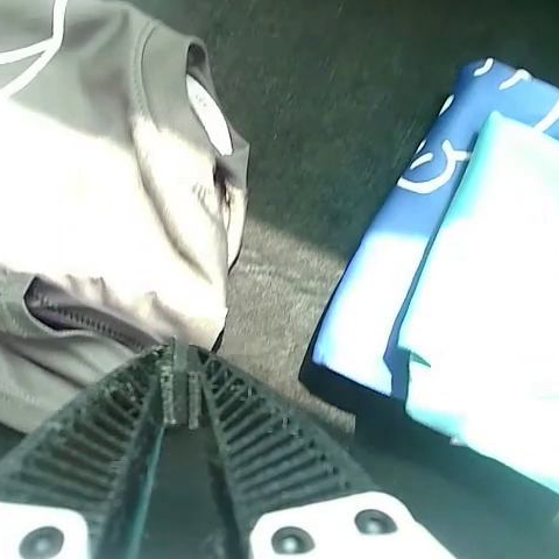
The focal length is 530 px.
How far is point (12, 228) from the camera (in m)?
0.27
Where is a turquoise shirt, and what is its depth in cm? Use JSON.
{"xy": [499, 291], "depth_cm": 22.1}
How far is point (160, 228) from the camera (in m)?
0.28
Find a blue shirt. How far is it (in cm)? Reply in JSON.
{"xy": [370, 291], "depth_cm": 24.5}
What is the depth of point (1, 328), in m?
0.27
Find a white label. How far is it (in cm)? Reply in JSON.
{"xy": [207, 111], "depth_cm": 27.4}
